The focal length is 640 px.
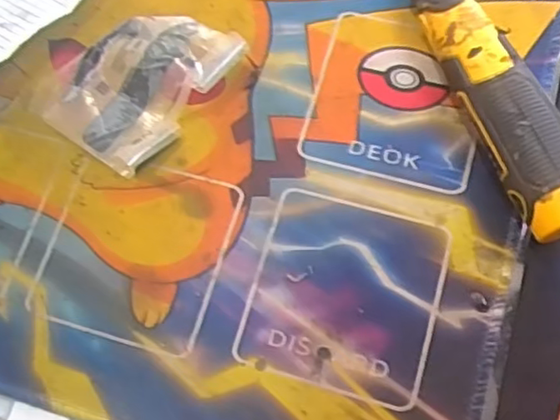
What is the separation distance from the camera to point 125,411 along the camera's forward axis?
25.1 centimetres

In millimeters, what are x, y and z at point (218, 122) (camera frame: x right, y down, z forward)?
(-28, -39, 287)

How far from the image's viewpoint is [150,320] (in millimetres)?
260

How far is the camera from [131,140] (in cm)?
28.2

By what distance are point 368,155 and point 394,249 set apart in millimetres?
43

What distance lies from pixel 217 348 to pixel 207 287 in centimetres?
2.6

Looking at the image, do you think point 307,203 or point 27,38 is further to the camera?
point 27,38

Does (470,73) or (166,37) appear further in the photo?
(166,37)

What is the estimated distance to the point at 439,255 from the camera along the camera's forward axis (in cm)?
25.7

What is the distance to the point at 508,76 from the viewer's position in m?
0.252

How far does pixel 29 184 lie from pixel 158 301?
8.1 cm

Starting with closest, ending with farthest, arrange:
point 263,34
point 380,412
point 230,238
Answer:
point 380,412, point 230,238, point 263,34

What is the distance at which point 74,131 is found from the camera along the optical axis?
0.290 m

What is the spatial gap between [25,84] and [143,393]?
15.7 cm

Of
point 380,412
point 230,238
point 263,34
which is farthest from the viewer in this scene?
point 263,34

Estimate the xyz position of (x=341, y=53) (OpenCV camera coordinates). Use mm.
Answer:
(28, -72, 292)

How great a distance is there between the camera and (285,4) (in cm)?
30.4

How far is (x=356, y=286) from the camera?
255 millimetres

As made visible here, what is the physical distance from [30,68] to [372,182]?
0.172m

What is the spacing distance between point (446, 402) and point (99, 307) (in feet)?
0.471

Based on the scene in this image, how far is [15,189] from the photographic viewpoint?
11.21 inches

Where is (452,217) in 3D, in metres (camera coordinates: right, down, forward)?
(0.072, 0.003, 0.261)

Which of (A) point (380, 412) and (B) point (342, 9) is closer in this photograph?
(A) point (380, 412)
